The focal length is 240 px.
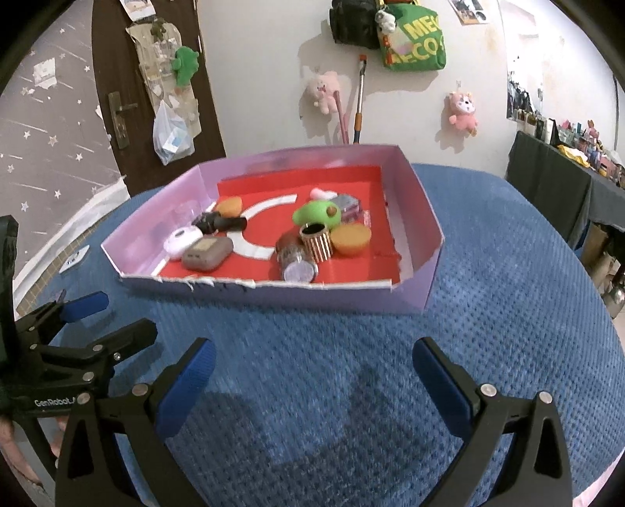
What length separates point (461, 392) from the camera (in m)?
0.064

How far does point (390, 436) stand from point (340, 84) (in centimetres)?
137.4

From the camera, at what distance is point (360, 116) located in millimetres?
983

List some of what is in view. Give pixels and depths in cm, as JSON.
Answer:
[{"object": "crowded box", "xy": [425, 238], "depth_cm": 15.5}]

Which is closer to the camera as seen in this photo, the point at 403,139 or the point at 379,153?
the point at 379,153

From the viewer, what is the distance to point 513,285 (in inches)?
6.47

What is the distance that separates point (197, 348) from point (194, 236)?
194 millimetres

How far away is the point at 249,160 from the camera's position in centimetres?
32.2

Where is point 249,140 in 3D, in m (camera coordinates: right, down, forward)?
(-0.396, -0.808, 1.282)

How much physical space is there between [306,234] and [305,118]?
1.251 meters

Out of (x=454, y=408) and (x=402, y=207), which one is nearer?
(x=454, y=408)

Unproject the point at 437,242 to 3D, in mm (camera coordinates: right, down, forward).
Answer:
(72, -16, 125)

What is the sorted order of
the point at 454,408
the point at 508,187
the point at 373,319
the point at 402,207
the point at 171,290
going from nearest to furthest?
the point at 454,408
the point at 373,319
the point at 171,290
the point at 402,207
the point at 508,187

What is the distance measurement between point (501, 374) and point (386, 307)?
100 mm

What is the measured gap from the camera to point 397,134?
1.098 metres

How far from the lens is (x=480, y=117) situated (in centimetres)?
88.3

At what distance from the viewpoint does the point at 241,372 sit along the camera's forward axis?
148 mm

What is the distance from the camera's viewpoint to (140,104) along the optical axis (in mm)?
620
